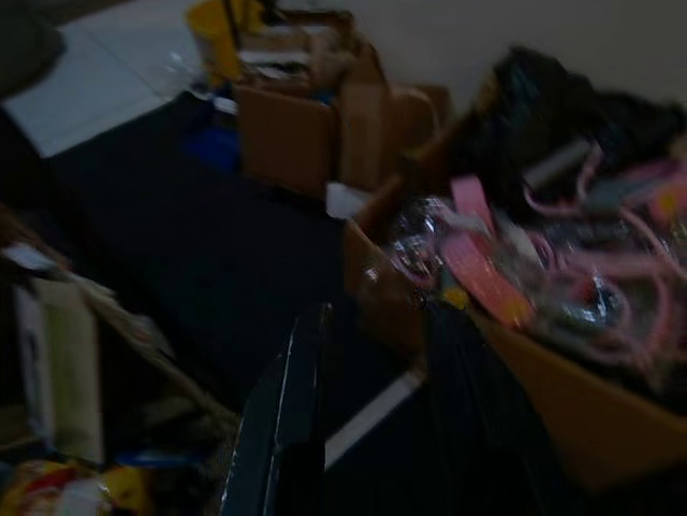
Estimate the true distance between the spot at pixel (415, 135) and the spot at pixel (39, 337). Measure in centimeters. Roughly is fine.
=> Looks like 76 centimeters.
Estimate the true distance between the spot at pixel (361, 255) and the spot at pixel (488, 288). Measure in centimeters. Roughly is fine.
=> Looks like 19 centimeters.
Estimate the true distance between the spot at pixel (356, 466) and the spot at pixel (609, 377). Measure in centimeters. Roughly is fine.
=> Looks like 43 centimeters.
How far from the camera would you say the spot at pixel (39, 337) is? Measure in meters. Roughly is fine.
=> It's about 0.32 meters away.
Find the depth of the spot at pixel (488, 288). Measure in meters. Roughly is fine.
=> I'd say 0.51 meters.
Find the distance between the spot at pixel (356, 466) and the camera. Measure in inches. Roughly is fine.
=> Depth: 29 inches.
